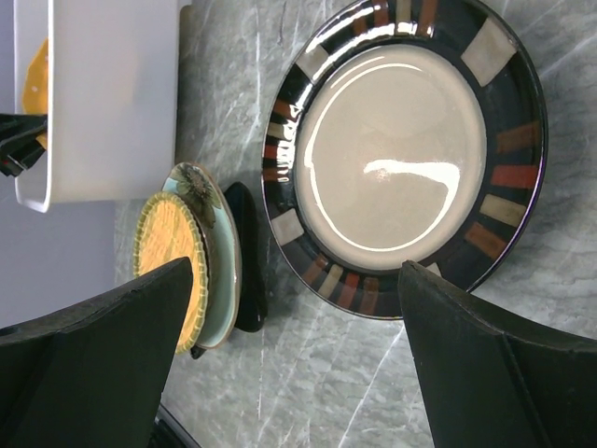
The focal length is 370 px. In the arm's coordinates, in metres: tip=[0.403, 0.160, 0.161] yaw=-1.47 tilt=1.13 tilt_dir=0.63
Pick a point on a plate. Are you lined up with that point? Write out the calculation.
Plate: pixel (405, 148)
Where the gripper would land if it went straight down: (437, 253)
Offset right in the picture: about -0.025 m
Offset up in the picture: about 0.071 m
Picture right, in the arm's axes = (cos(yaw), sin(yaw)) = (cos(-1.47), sin(-1.47)) = (0.101, -0.995)
Picture up, in the arm's axes = (-sin(yaw), cos(yaw)) = (0.995, 0.101)
Move = offset right * picture right + offset up * picture up = -0.025 * (0.101, -0.995) + 0.071 * (0.995, 0.101) = (0.068, 0.032) m
New position = tip + move = (0.403, 0.160) + (0.068, 0.032) = (0.471, 0.192) m
Length of the move = sqrt(0.068^2 + 0.032^2) = 0.075 m
Lined up (within 0.02 m)? 0.075 >= 0.02, so no
